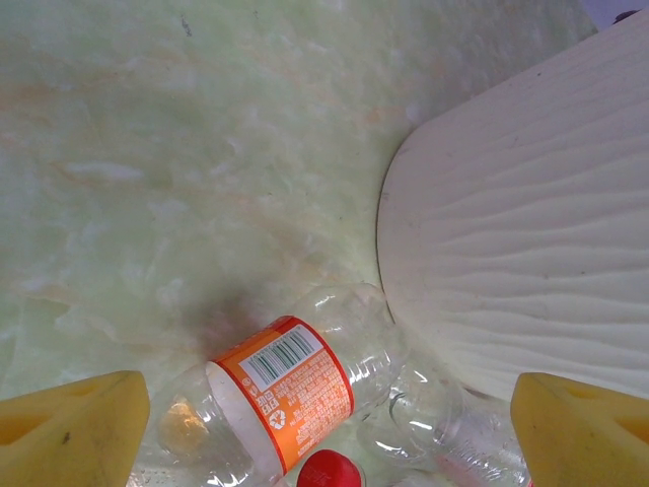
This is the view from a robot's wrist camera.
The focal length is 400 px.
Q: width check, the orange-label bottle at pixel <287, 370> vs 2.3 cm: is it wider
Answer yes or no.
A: Yes
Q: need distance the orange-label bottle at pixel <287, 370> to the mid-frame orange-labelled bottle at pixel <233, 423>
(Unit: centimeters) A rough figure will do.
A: 3
